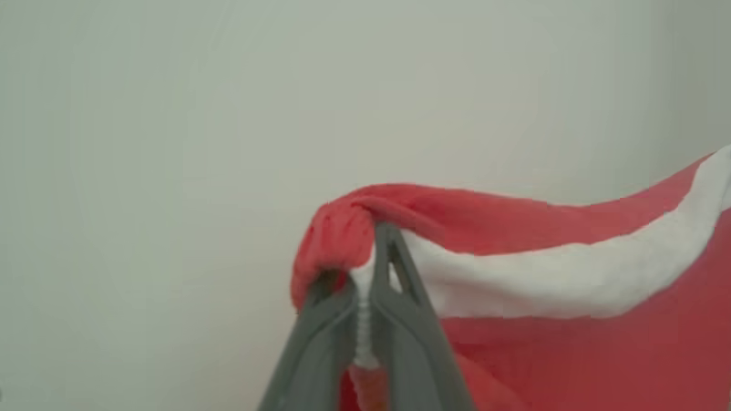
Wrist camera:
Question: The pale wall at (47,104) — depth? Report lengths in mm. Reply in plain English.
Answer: I'd say 178 millimeters.

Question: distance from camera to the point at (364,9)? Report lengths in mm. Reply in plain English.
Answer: That's 280 millimeters.

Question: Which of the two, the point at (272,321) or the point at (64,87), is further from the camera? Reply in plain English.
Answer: The point at (272,321), I'd say.

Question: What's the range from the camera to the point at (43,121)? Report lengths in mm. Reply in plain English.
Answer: The depth is 178 millimeters.

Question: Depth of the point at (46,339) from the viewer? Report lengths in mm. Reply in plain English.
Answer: 190 millimeters or so.

